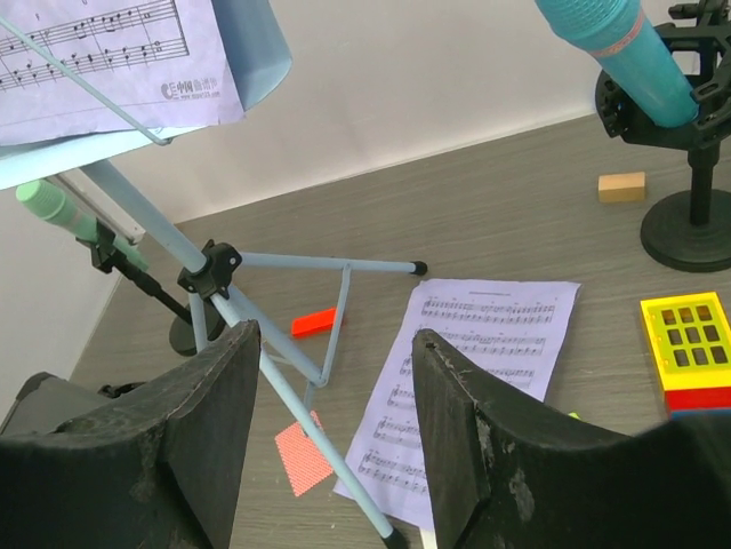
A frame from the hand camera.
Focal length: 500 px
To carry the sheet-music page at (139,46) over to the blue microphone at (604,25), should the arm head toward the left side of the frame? no
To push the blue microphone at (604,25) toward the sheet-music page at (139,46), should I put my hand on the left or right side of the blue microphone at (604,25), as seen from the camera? right
